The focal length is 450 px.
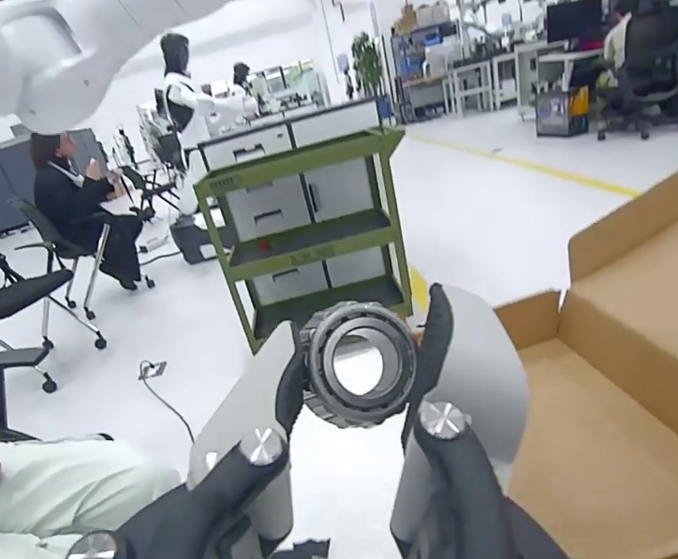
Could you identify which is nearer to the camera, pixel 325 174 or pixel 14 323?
pixel 325 174

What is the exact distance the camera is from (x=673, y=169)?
8.343ft

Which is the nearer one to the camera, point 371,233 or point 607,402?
point 607,402

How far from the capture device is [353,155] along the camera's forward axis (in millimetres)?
1492

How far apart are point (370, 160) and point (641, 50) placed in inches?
101.09

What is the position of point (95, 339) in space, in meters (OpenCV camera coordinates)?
(-1.366, 0.329, 2.448)

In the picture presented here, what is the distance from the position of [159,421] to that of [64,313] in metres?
1.769

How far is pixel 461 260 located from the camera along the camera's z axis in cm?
220.2

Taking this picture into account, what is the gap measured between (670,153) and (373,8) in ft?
12.827

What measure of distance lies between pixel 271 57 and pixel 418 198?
3.722m

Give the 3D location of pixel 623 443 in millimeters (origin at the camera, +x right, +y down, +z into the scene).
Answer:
(253, 144, 376)

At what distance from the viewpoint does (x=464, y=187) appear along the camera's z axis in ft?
10.579

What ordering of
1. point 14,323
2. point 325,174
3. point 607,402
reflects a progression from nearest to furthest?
point 607,402 → point 325,174 → point 14,323

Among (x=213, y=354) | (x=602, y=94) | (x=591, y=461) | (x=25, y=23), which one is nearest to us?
(x=591, y=461)

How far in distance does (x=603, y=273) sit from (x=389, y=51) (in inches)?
221.01

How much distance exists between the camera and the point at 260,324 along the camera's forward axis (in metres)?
1.849

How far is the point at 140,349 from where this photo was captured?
2228 mm

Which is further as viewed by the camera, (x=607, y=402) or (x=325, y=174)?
(x=325, y=174)

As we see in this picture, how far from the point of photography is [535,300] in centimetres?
52.4

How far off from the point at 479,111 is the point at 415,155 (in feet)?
4.920

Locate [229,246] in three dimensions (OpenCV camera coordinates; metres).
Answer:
(-0.458, -0.136, 1.871)

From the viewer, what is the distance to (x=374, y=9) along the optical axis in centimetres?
542.4

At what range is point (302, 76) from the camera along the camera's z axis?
5.609 meters
